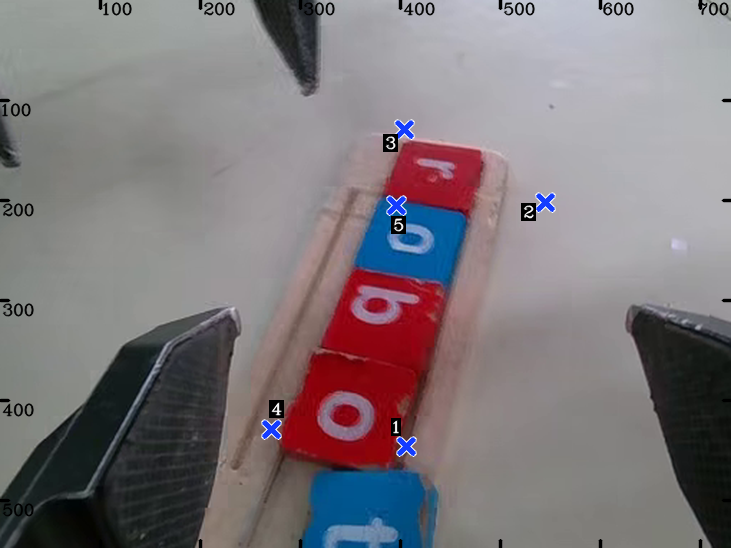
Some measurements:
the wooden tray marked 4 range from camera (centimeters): 16
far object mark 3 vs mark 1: mark 3
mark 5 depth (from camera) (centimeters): 20
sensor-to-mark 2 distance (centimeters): 21
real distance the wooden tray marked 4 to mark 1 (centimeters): 4
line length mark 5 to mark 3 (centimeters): 5
